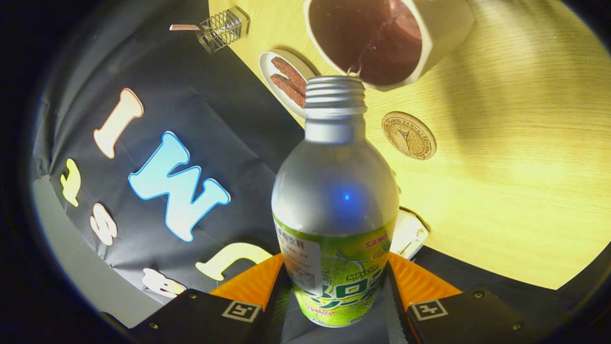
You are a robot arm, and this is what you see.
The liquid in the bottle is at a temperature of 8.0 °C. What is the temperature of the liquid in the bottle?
8.0 °C
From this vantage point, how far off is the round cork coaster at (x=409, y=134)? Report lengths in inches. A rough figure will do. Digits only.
11
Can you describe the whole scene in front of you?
My gripper is at a silver bottle with a green label, in front of a light wooden table. On the table are a pale container with a reddish-brown inside, a small white dish holding reddish-brown pieces and a round brown disc. To the left, colourful letter shapes, including a blue W, lie on a black cloth.
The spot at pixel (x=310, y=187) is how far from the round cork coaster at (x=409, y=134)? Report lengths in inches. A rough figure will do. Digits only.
10
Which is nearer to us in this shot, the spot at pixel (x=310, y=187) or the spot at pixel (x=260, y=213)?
spot at pixel (x=310, y=187)
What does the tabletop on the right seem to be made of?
It seems to be made of light-coloured wood or a wood-look laminate.
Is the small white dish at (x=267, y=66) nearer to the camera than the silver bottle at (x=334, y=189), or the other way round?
silver bottle
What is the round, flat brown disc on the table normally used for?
It looks like a coaster, which is put under a drink to protect the table.
